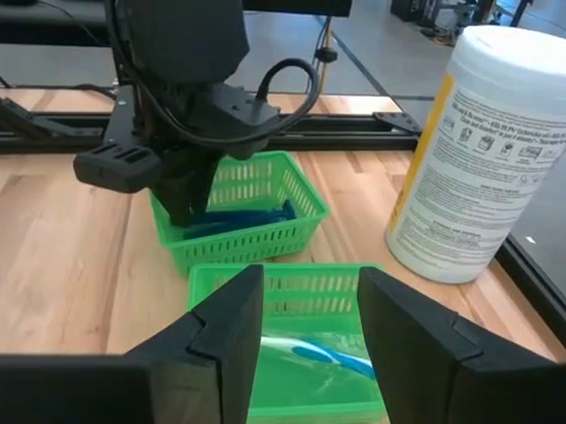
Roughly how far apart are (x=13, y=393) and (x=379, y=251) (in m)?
0.389

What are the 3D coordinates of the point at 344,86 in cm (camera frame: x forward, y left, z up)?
(286.3, -46.3, 93.8)

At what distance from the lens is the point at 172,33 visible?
0.209 m

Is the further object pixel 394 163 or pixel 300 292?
pixel 394 163

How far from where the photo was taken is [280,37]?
134.44 inches

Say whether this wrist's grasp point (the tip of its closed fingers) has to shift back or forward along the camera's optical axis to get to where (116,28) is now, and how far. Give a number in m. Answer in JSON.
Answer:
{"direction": "forward", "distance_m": 0.109}

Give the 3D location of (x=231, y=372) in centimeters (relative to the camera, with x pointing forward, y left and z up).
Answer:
(6.6, 0.9, -2.8)

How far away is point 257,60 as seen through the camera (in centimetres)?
294.9

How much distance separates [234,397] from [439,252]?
32.3cm

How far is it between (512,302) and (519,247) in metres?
0.065

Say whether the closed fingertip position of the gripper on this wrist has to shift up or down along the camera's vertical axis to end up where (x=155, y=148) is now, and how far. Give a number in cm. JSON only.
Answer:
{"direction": "up", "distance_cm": 6.3}

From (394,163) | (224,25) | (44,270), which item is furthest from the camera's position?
(394,163)

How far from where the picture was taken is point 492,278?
38.9 cm

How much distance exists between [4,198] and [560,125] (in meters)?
0.509

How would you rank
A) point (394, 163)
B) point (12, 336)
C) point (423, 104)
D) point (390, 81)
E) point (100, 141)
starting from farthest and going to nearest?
1. point (390, 81)
2. point (423, 104)
3. point (394, 163)
4. point (100, 141)
5. point (12, 336)

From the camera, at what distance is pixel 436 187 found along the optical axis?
325mm

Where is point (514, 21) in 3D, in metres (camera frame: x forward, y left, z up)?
(3.737, -2.277, 1.870)

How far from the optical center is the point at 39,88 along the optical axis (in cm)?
59.0

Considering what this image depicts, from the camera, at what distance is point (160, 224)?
0.320 meters

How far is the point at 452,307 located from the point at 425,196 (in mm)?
110

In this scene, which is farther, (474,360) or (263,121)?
(263,121)

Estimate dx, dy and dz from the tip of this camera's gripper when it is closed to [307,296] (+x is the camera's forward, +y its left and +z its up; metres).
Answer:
(0.209, -0.010, -0.051)

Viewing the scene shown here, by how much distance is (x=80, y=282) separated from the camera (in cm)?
33.3

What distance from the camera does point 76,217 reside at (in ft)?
1.285

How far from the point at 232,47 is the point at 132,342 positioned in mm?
228

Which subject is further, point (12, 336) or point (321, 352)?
point (12, 336)

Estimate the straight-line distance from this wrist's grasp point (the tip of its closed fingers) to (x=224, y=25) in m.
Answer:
0.173
